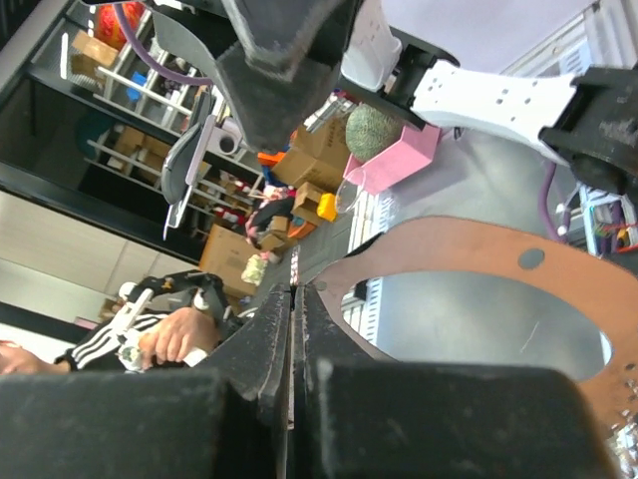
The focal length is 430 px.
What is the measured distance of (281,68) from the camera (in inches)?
5.39

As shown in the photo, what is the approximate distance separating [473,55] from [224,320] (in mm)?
705

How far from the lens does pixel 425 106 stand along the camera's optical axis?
1.581 feet

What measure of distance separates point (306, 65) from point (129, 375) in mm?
187

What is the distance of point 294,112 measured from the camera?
0.177m

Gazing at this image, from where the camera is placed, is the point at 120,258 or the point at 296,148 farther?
the point at 120,258

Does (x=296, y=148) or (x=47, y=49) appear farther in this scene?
(x=47, y=49)

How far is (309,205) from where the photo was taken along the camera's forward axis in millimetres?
3108

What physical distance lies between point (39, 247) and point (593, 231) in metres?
4.320

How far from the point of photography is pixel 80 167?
156.60 inches

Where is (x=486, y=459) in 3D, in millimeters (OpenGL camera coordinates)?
(12, -15, -30)

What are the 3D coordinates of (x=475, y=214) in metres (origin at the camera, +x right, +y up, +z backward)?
(0.216, 0.035, -0.609)

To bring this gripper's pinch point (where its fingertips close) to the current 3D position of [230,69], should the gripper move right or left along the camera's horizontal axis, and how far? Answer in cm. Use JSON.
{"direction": "left", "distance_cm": 2.4}

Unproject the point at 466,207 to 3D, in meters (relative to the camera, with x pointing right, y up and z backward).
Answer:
(0.211, 0.047, -0.631)

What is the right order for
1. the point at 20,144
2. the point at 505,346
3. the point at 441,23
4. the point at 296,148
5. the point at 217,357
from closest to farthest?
the point at 217,357, the point at 505,346, the point at 441,23, the point at 296,148, the point at 20,144

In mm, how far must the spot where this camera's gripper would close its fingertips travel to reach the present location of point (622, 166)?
295

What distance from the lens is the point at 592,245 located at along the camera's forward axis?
44.4 cm

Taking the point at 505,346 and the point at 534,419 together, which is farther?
the point at 505,346

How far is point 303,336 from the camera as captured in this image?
0.303 feet

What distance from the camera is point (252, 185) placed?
4.686 meters

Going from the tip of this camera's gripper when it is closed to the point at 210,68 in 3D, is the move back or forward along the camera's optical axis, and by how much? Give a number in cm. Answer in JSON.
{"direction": "forward", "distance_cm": 5.0}

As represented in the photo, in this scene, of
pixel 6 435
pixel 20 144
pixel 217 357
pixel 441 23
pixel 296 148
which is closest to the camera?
pixel 6 435

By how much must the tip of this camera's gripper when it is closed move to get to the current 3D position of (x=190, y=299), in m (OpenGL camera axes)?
(-0.281, -0.122, -0.822)

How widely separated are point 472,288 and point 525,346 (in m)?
0.111

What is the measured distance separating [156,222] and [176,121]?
3.394ft

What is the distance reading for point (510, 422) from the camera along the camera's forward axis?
0.032 metres

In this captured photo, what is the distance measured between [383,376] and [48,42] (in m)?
4.811
